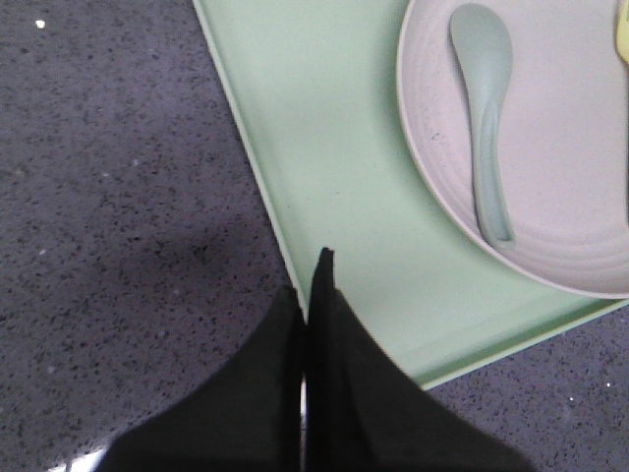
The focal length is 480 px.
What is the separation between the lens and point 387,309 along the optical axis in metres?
0.256

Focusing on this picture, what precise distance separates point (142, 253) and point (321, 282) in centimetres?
14.9

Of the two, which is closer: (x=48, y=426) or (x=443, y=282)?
(x=48, y=426)

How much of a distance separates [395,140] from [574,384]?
0.169 meters

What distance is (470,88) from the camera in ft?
0.878

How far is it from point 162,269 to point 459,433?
20.1 cm

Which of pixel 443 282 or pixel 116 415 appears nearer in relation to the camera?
pixel 116 415

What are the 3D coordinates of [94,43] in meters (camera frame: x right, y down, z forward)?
(-0.115, -0.089, 0.253)

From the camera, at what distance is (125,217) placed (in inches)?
9.52

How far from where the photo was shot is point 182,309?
9.44 inches

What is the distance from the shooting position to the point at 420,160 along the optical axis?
0.240 meters

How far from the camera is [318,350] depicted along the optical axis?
0.100m

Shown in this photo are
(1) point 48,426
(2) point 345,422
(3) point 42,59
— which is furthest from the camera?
(3) point 42,59

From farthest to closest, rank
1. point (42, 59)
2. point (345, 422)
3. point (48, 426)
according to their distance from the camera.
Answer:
point (42, 59) → point (48, 426) → point (345, 422)

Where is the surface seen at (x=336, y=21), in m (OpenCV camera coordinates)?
(0.012, -0.110, 0.276)

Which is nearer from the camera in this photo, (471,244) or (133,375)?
(133,375)

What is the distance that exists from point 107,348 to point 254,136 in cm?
12.7

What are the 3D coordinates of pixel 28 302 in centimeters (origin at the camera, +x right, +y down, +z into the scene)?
(-13.5, 4.1, 22.8)

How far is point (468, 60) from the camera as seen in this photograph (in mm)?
266

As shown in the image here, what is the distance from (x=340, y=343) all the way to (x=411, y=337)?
177 mm

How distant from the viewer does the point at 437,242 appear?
0.267m

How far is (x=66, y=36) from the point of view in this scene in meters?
0.251

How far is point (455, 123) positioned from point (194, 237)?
0.157 m
